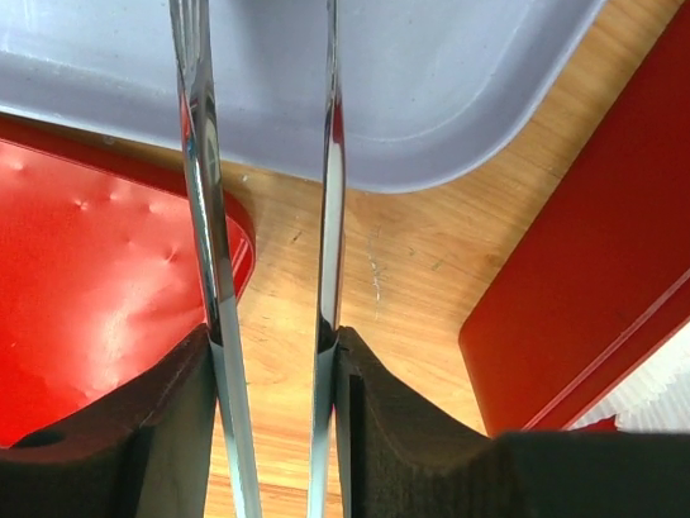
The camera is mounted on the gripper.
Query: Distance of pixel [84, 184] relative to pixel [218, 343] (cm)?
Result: 6.8
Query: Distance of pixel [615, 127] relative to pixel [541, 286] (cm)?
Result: 5.2
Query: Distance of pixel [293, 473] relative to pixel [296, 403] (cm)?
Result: 7.2
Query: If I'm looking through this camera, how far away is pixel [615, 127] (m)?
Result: 0.158
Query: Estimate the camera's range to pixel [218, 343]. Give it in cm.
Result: 12.4
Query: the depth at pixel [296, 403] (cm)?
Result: 24.9
